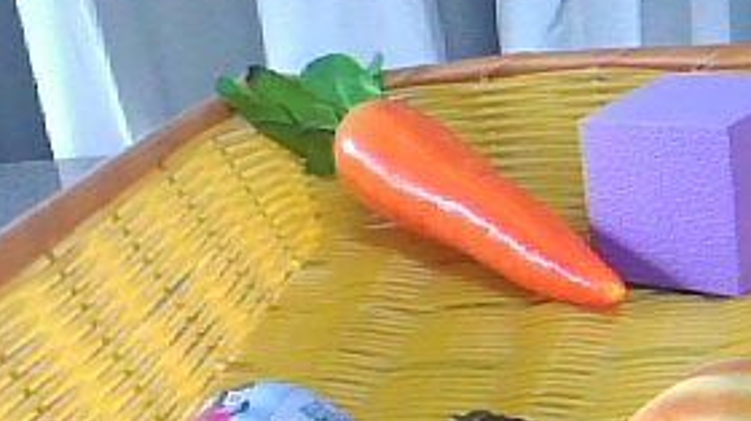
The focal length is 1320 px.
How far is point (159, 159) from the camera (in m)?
0.46
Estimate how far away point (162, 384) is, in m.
0.41
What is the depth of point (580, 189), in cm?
54.4
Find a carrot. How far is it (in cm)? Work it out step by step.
Pixel: (400, 162)
Opposite edges: (395, 219), (460, 141)
Apparent size = sqrt((460 - 395)**2 + (219 - 141)**2) = 102 px
True size ~ 3.8 cm
Depth = focal length * true size / apparent size = 1320 * 3.8 / 102 = 49.2 cm
